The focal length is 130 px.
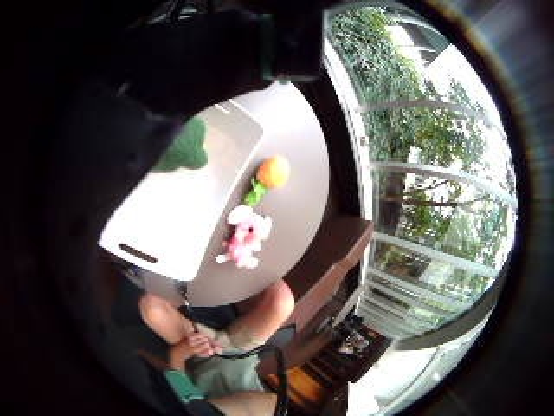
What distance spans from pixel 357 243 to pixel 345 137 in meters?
1.000

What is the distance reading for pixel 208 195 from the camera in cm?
30.6

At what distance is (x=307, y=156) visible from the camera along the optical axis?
0.519 m

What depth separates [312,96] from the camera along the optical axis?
108.9 cm

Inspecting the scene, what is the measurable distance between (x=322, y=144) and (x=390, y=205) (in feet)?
5.328

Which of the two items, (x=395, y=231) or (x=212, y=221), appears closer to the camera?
(x=212, y=221)

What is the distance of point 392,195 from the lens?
1.371m

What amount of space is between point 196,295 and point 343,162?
1.528 m

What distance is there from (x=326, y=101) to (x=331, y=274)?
5.141 feet

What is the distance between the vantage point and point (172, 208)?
261 mm

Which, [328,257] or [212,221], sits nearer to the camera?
[212,221]

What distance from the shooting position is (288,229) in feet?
1.733

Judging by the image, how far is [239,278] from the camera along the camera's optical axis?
43.4cm

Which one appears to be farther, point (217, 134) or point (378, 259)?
point (378, 259)

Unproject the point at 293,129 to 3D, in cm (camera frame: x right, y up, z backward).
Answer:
(4.6, 27.1, -45.7)

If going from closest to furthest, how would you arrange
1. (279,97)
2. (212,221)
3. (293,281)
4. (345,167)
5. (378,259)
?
(212,221) < (279,97) < (293,281) < (345,167) < (378,259)

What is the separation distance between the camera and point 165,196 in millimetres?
250

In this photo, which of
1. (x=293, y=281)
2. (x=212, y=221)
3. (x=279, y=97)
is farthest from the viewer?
(x=293, y=281)

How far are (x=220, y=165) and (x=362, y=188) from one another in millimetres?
1340

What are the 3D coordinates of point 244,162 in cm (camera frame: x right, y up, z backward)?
(-6.6, 7.0, -22.8)

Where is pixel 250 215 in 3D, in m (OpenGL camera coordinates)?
(-0.096, -0.047, -0.398)

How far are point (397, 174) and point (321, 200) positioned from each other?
1.329 m

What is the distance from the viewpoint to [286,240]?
53.3cm
